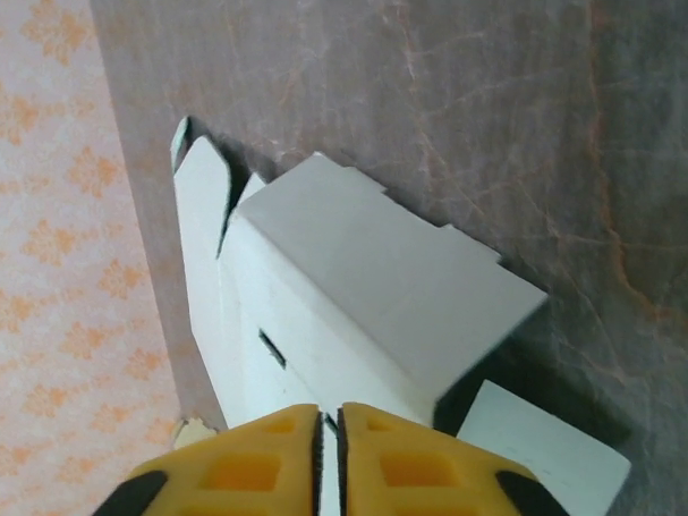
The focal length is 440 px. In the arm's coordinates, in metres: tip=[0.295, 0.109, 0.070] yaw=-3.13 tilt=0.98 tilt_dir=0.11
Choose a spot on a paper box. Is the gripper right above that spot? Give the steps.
Paper box: pixel (382, 288)
Going straight down, the gripper lands at: (399, 384)
Gap right in the image ≈ -0.022 m
Gap up in the image ≈ 0.009 m
Image right, in the arm's axes = (cos(yaw), sin(yaw)) = (cos(-3.13), sin(-3.13)) = (-1.000, -0.012)
Image up, in the arm's axes = (-sin(yaw), cos(yaw)) = (0.012, -1.000)
Move = gap right × image right + gap up × image up = -0.022 × (-1.000, -0.012) + 0.009 × (0.012, -1.000) = (0.022, -0.009) m
New position = tip + move = (0.295, 0.109) + (0.022, -0.009) = (0.317, 0.100) m
Distance to move = √(0.022² + (-0.009)²) = 0.024 m
Lined up (within 0.02 m)? 0.024 ≥ 0.02, so no
